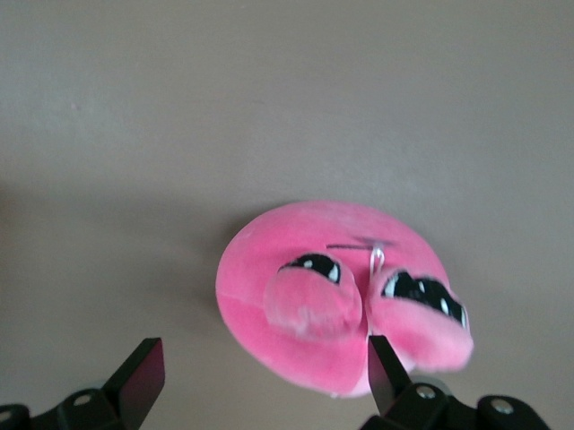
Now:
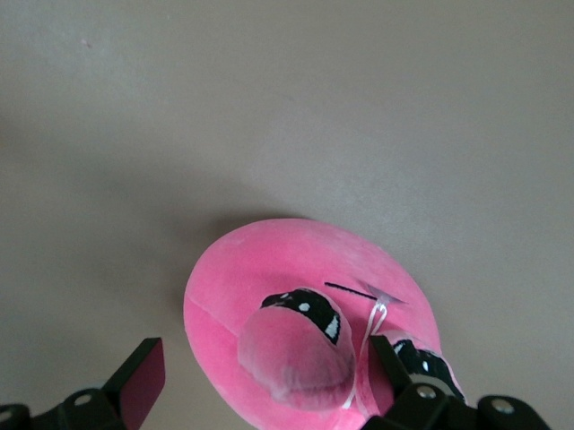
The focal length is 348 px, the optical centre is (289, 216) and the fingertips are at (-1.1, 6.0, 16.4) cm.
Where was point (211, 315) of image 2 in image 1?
[241, 300]
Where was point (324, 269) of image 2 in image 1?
[323, 235]
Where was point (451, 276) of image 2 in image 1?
[448, 217]
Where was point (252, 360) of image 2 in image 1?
[275, 313]
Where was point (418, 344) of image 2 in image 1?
[414, 274]
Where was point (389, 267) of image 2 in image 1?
[382, 220]
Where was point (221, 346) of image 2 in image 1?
[256, 322]
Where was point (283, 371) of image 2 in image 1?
[300, 310]
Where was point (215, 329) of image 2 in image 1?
[248, 310]
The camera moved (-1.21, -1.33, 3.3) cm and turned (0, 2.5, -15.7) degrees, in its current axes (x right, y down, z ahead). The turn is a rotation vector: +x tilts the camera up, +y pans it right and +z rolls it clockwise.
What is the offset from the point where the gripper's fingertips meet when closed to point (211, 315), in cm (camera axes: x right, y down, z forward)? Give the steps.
In image 1: (241, 300)
Lens distortion: small
With the camera's turn undone = (241, 300) rotated by (0, -2.5, 15.7) degrees = (204, 282)
Parallax in y = 282 - 315 = -33 px
Pixels from centre = 282 - 216 = 66 px
Depth = (focal length · move down - pixels from centre · move ahead) / parallax = (348 · (-1.33) - 66 · 3.3) / (-33) = (-462.84 - 217.8) / (-33) = -680.64 / (-33) = 20.6 cm
Right of the camera = (x - centre x) · depth / focal length = (211 - 289) · 20.6 / 348 = -4.6 cm
Down from the camera = (y - centre y) · depth / focal length = (315 - 216) · 20.6 / 348 = 5.9 cm
Offset = (right, down, depth) - fingertips = (-4.6, 5.9, 20.6) - (-1.1, 6.0, 16.4) = (-3.5, -0.1, 4.2) cm
Would closing now pinch that exact spot? no
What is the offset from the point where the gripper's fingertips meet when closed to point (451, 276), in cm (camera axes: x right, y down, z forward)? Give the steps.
In image 1: (448, 217)
Lens distortion: small
With the camera's turn undone = (448, 217) rotated by (0, -2.5, 15.7) degrees = (424, 257)
Parallax in x = 424 - 451 = -27 px
Pixels from centre = 424 - 289 = 135 px
Depth = (focal length · move right - pixels from centre · move ahead) / parallax = (348 · (-1.21) - 135 · 3.3) / (-27) = (-421.08 - 445.5) / (-27) = -866.58 / (-27) = 32.1 cm
Right of the camera ≈ 15.1 cm
Down from the camera ≈ 5.6 cm
Offset = (right, down, depth) - fingertips = (15.1, 5.6, 32.1) - (-1.1, 6.0, 16.4) = (16.2, -0.4, 15.7) cm
Would closing now pinch that exact spot? no
